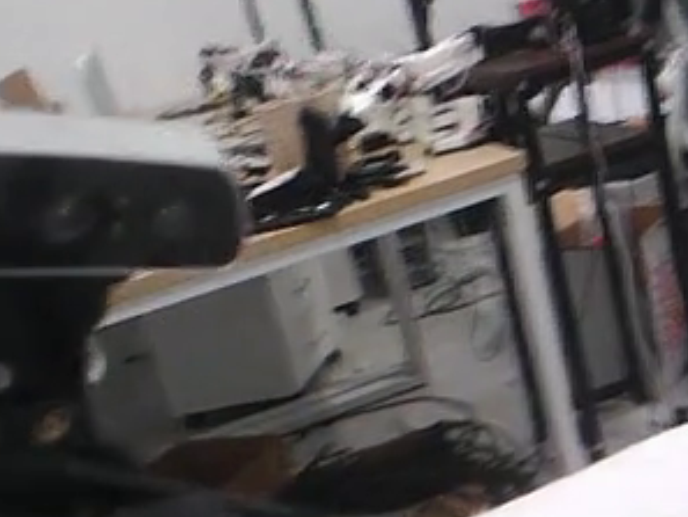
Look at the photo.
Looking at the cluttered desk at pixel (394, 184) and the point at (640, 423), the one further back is the point at (640, 423).
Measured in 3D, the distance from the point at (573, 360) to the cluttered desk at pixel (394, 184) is 0.53 m.
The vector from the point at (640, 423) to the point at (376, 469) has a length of 0.61 m.
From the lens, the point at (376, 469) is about 2.10 m away.
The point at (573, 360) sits 2.09 m from the camera.
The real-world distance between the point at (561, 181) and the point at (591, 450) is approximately 0.52 m.
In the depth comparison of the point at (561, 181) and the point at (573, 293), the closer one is the point at (561, 181).
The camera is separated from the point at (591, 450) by 2.12 m.
